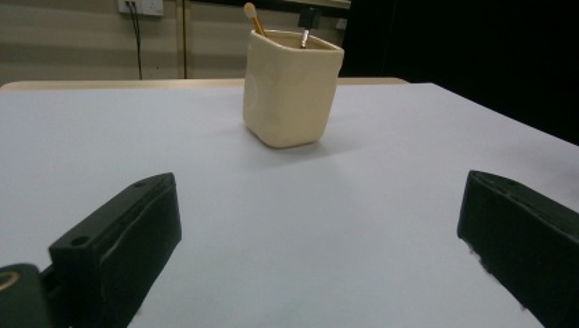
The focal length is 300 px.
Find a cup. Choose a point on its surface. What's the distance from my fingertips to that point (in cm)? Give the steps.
Where the fingertips would meet: pixel (315, 183), depth ≈ 11.4 cm
Cup: pixel (291, 88), depth ≈ 28.8 cm
Ahead = object depth − fingertip depth = 28.8 − 11.4 = 17.4 cm
Right of the fingertips ≈ -0.8 cm
Down from the fingertips ≈ -8.1 cm
Total distance = √(ahead² + right² + down²) = √(17.4² + (-0.8)² + (-8.1)²) = 19.2 cm
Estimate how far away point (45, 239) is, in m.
0.191
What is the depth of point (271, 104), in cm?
30.0
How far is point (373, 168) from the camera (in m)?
0.333
